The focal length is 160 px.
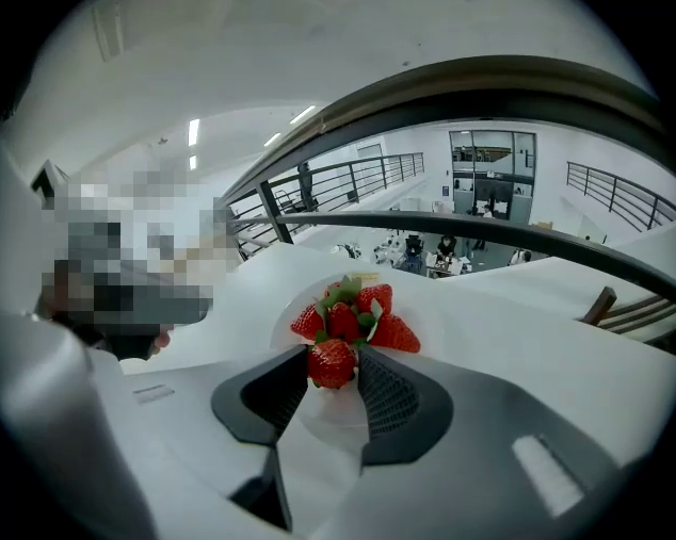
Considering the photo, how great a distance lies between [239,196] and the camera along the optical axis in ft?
2.62

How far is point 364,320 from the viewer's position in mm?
128

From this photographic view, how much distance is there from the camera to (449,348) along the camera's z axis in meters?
0.11

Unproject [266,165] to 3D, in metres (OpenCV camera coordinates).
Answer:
(-0.229, -0.335, 0.436)

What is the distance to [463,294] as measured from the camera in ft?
0.49

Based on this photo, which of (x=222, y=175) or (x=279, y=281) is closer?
(x=279, y=281)

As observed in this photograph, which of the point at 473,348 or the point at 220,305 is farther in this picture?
the point at 220,305

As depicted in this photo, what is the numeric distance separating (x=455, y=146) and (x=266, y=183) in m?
7.42

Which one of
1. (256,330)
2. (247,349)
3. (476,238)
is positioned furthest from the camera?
(476,238)

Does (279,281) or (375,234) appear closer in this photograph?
(279,281)

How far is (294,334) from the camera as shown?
0.15 metres

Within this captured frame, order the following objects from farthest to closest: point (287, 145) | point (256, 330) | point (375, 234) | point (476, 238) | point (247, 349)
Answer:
1. point (375, 234)
2. point (287, 145)
3. point (476, 238)
4. point (256, 330)
5. point (247, 349)

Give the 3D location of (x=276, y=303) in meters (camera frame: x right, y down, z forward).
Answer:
(-0.085, 0.046, 0.215)

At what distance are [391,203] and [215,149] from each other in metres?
5.74

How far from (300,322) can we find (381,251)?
442.0 centimetres

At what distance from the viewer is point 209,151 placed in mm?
3545

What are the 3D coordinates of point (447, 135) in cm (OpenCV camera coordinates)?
(392.7, -478.0, 410.0)

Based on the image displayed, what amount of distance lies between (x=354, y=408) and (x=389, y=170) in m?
5.16

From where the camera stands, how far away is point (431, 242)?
494.7 centimetres

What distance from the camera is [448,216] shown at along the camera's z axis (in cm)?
23.7

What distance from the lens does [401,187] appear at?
13.920 ft

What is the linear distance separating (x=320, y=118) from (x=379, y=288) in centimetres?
33.2

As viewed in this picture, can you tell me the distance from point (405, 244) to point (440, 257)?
1281 millimetres
